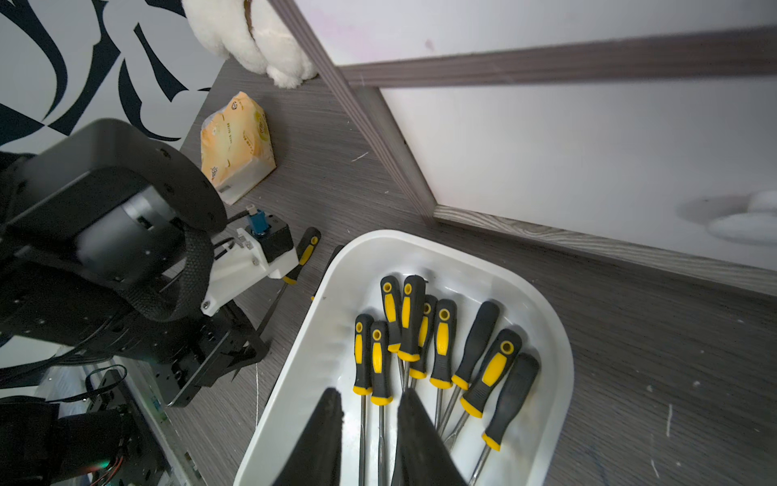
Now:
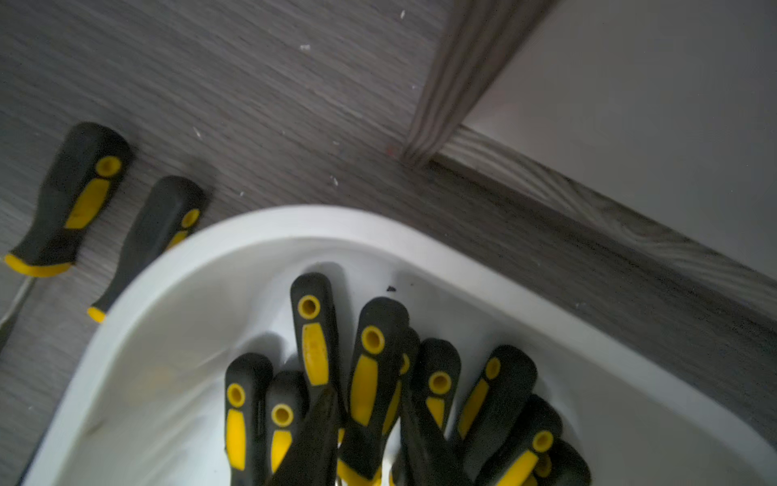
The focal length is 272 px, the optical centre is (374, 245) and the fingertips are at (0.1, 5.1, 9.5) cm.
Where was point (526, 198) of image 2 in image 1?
[476, 227]
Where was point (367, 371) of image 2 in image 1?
[406, 302]
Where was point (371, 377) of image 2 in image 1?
[408, 304]
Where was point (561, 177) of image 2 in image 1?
[488, 215]
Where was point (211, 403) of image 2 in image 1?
[349, 338]
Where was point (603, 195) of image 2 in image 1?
[510, 218]
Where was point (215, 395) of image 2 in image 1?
[350, 333]
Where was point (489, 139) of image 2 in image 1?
[452, 207]
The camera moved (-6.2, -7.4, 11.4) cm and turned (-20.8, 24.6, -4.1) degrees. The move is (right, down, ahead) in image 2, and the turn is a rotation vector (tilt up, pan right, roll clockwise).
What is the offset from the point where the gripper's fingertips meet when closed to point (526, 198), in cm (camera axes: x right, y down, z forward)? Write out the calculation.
In image 1: (476, 227)
Lens distortion: small
Corrected for the turn = (476, 227) rotated by (20.8, -24.6, 4.1) degrees = (362, 128)
Parallax in x = 362 − 526 = -164 px
Pixels from centre = 362 − 374 = -12 px
Depth = (focal length × move right − pixels from centre × move ahead) / parallax = (272 × (-6.2) − (-12) × 11.4) / (-164) = (-1686.4 − (-136.8)) / (-164) = -1549.6 / (-164) = 9.4 cm
Right of the camera = (x − centre x) × depth / focal length = (526 − 374) × 9.4 / 272 = 5.3 cm
Down from the camera = (y − centre y) × depth / focal length = (198 − 245) × 9.4 / 272 = -1.6 cm
From the fingertips = (right, down, depth) − fingertips = (5.3, -1.6, 9.4) − (0.1, 5.1, 9.5) = (5.2, -6.7, -0.1) cm
Between the fingers? no
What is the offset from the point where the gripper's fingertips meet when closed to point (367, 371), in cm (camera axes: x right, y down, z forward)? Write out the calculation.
In image 1: (406, 302)
Lens distortion: small
Corrected for the turn = (406, 302) rotated by (20.8, -24.6, 4.1) degrees = (284, 199)
Parallax in y = 199 − 371 = -172 px
Pixels from centre = 199 − 245 = -46 px
Depth = (focal length × move down − pixels from centre × move ahead) / parallax = (272 × (-7.4) − (-46) × 11.4) / (-172) = (-2012.8 − (-524.4)) / (-172) = -1488.4 / (-172) = 8.7 cm
Right of the camera ≈ -0.2 cm
Down from the camera ≈ 3.8 cm
From the fingertips = (right, down, depth) − fingertips = (-0.2, 3.8, 8.7) − (0.1, 5.1, 9.5) = (-0.3, -1.3, -0.8) cm
Between the fingers? maybe
